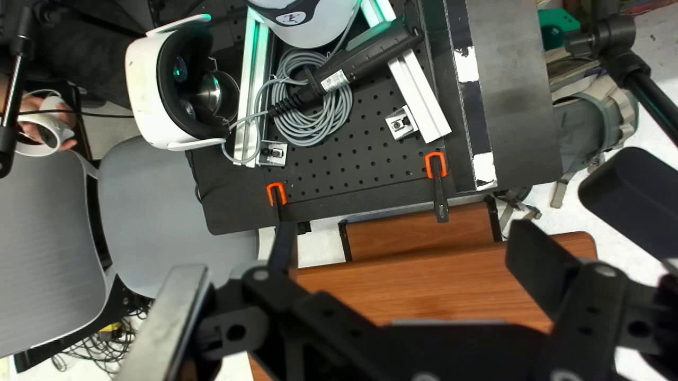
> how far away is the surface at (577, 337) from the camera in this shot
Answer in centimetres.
8.1 centimetres, roughly.
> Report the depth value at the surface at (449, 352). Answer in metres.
It's 0.086 metres away.
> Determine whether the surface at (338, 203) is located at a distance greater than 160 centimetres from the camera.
no
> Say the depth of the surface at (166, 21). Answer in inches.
27.4 inches from the camera.
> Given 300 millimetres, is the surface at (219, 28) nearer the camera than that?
no
